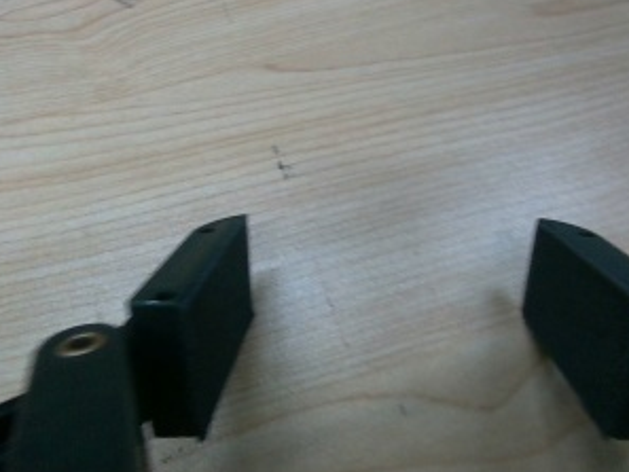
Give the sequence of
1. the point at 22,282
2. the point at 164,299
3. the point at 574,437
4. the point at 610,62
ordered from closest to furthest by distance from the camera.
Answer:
the point at 164,299 < the point at 574,437 < the point at 22,282 < the point at 610,62

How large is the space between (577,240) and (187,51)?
0.123 meters

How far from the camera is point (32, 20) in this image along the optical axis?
0.155 m

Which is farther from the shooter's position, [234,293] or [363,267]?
[363,267]

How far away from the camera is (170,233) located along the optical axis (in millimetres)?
116

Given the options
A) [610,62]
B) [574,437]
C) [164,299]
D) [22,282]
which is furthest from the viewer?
[610,62]

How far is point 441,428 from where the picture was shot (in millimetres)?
92

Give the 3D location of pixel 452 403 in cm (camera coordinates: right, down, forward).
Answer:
(2.9, 3.5, 9.4)

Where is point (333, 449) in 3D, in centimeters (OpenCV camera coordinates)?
(0.4, 4.3, 9.2)

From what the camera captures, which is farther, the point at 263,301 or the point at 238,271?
the point at 263,301

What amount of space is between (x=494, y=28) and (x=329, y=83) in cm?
5.8

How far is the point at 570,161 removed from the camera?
119 millimetres

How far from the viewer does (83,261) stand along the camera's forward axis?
0.114m

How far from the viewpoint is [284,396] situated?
0.097m

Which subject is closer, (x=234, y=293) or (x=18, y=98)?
(x=234, y=293)

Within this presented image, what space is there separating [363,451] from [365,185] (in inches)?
2.49

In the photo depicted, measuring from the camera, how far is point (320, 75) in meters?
0.137

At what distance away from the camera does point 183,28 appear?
0.149m

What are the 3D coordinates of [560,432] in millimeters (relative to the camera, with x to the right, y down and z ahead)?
(50, 40, 90)

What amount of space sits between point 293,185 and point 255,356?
4.5cm

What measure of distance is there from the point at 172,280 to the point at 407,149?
0.077 m

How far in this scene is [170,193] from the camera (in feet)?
0.398

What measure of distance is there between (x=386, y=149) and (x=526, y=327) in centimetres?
5.7
